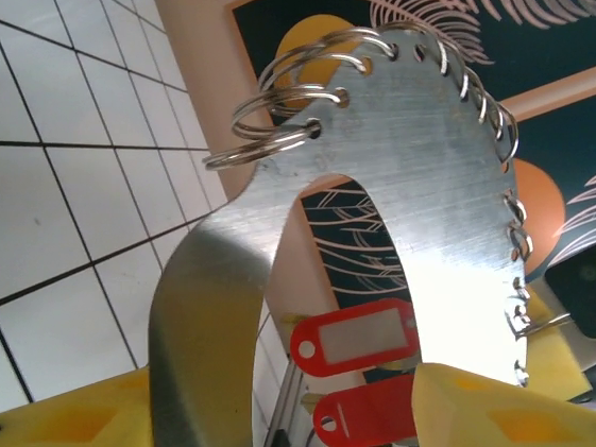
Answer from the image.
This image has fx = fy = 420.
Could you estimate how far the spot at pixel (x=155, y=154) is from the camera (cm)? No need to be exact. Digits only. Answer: 51
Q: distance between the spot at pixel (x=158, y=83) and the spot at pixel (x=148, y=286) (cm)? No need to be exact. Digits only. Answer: 32
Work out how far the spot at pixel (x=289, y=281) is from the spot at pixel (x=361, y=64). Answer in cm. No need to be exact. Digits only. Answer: 71
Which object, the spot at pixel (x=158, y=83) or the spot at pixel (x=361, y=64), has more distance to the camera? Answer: spot at pixel (x=158, y=83)
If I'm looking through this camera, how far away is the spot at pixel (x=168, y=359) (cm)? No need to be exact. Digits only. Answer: 7
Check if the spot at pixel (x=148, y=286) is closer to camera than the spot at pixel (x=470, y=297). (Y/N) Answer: N
